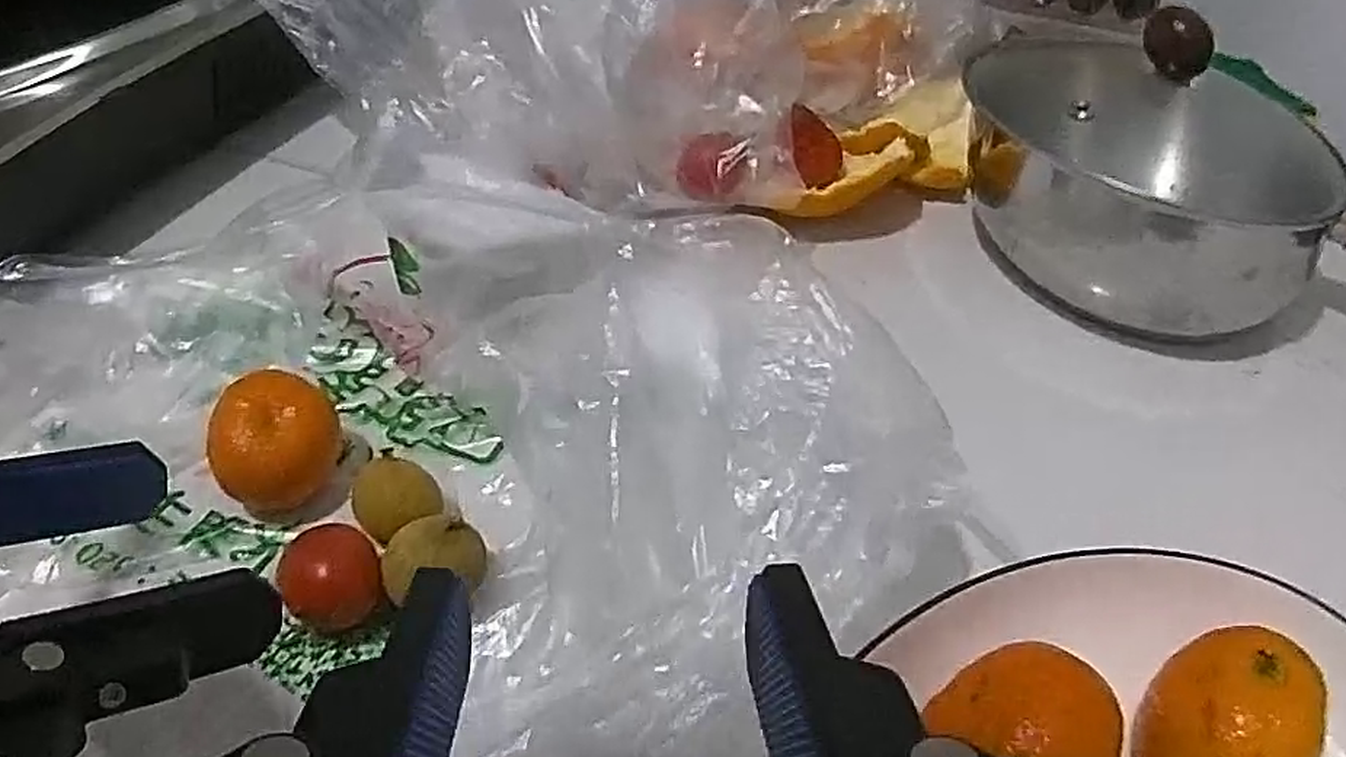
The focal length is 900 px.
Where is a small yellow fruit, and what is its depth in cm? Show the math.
Location: (445, 542)
Opposite edges: (382, 567), (484, 545)
Apparent span = sqrt((484 - 382)^2 + (567 - 545)^2) = 104 px
Real span ≈ 2.6 cm
Depth = focal length * real span / apparent span = 900 * 2.6 / 104 = 22.5 cm
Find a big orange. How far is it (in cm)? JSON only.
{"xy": [275, 436], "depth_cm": 23.7}
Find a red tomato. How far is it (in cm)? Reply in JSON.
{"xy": [325, 574], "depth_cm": 20.6}
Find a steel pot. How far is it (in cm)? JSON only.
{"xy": [1182, 213], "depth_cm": 24.1}
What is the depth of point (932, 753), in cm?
7.8
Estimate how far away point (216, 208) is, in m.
0.408
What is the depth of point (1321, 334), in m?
0.284
